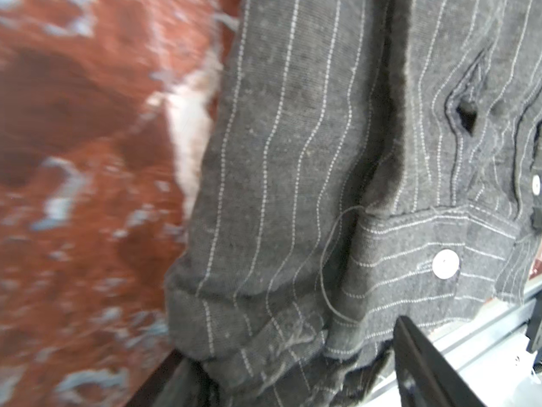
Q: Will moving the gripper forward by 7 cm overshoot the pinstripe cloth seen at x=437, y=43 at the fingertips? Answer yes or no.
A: Yes.
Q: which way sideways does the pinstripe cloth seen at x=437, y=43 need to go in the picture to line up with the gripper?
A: Left.
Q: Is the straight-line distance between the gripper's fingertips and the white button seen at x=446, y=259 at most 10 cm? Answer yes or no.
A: Yes.
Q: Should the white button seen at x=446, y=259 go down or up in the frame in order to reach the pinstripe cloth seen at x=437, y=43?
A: Up.
